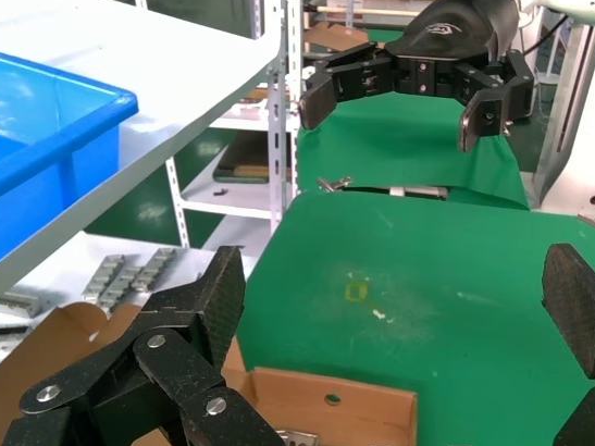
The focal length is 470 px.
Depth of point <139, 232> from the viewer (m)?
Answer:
2.20
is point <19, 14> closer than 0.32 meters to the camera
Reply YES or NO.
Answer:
NO
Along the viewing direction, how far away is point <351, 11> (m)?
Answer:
2.04
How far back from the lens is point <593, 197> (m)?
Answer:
1.73
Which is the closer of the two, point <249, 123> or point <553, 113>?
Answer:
point <249, 123>
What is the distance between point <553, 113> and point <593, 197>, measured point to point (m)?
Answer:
0.37
